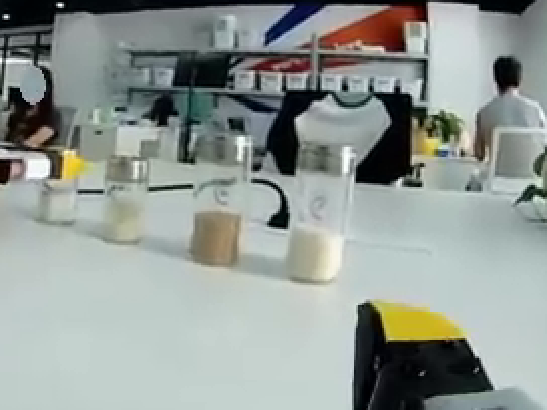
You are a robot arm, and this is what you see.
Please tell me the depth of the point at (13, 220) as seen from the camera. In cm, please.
41.9
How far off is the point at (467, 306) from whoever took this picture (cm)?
33.4
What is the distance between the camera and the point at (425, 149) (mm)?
2967
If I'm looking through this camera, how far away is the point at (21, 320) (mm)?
224
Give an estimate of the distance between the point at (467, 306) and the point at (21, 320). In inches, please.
13.3
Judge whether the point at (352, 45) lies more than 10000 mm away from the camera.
nope
